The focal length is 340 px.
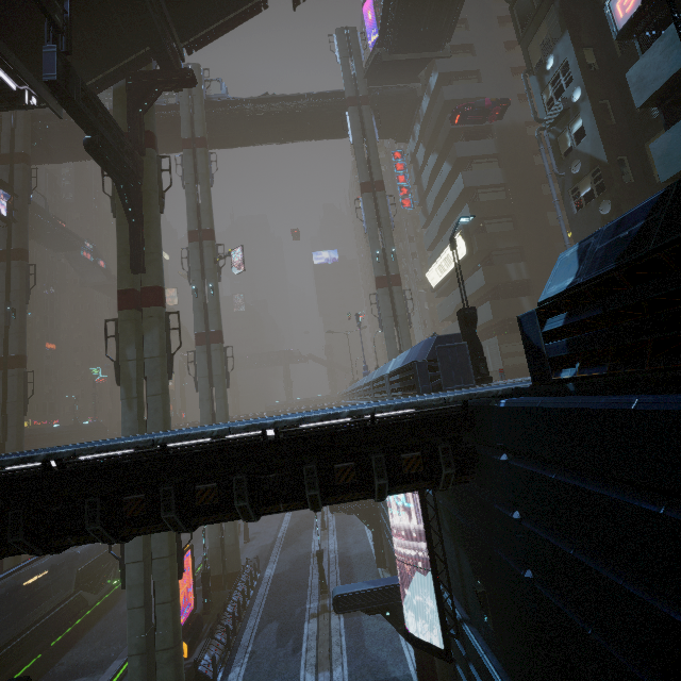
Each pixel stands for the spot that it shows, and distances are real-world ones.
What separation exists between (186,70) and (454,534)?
24953 mm

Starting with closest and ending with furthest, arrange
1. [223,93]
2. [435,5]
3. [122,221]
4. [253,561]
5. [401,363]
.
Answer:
[401,363] < [122,221] < [435,5] < [253,561] < [223,93]

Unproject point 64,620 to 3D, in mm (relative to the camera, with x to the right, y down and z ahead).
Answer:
(-17993, 18270, 22188)

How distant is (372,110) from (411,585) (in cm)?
3693

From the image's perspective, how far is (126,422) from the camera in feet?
52.5

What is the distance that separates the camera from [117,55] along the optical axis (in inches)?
702

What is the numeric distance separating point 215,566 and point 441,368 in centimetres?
2359

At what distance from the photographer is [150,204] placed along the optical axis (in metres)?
18.0

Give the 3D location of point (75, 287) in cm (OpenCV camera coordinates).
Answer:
(-5643, -1120, 7238)

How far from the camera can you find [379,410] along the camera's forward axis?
19.4 feet

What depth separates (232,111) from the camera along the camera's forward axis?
33531 mm

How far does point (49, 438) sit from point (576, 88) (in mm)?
62825

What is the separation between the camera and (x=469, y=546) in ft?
26.1

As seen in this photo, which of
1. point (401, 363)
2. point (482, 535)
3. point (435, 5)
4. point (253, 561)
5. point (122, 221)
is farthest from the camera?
point (253, 561)

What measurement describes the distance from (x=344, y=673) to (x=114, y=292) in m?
69.9

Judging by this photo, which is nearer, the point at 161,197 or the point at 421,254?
the point at 161,197

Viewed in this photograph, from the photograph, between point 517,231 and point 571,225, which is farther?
point 517,231

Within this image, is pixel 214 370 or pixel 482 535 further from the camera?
pixel 214 370

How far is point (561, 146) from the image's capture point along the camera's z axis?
18125 mm

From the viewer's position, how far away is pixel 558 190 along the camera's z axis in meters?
31.1

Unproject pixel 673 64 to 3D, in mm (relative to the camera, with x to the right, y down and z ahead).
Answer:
(10788, -8958, 11047)

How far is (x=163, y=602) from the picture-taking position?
1480cm

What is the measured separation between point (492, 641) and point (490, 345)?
78.5 ft
